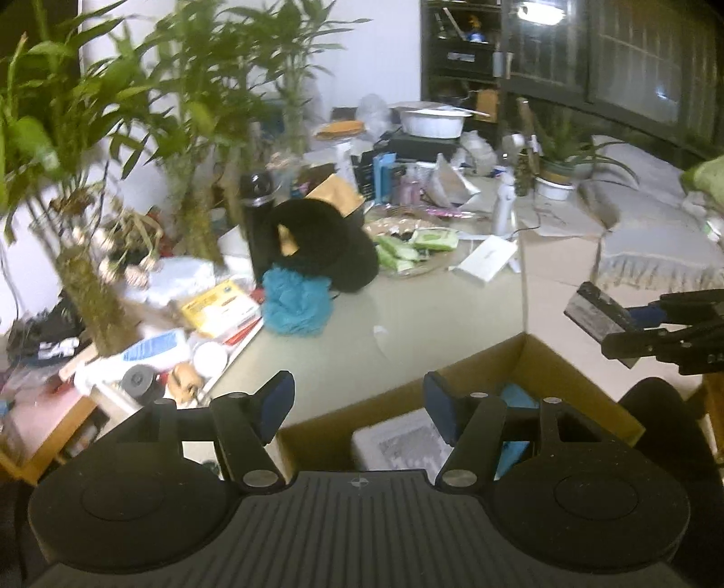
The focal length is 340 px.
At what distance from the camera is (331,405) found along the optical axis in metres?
0.44

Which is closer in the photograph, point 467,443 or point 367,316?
point 467,443

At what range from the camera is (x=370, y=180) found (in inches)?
36.01

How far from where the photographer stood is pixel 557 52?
1414 mm

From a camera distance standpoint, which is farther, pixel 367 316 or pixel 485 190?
pixel 485 190

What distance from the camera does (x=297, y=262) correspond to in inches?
20.44

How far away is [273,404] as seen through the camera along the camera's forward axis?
107mm

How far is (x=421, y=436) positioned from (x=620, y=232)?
142.1 centimetres

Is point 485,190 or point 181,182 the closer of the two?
point 181,182

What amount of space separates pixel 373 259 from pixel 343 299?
0.09 metres

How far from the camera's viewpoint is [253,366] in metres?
0.49

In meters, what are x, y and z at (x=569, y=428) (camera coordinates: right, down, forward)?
(0.057, 0.035, 0.073)

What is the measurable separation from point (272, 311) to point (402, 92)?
1292 millimetres

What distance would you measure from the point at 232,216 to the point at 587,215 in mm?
1572

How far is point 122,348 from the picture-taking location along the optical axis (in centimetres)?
45.3

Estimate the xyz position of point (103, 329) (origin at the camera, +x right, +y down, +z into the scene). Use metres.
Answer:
(-0.406, 0.047, 0.420)

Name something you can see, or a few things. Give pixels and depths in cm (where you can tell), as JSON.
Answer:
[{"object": "white flat box", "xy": [487, 258], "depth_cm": 66.4}, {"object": "pale table", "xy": [407, 317], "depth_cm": 57.4}, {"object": "black fluffy ring", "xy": [335, 253]}, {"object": "blue soft pack", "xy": [516, 398]}, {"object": "white pack", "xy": [398, 446], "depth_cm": 22.5}, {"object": "teal bath pouf", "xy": [294, 301], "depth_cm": 50.0}]

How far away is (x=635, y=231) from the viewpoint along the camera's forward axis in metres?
1.05
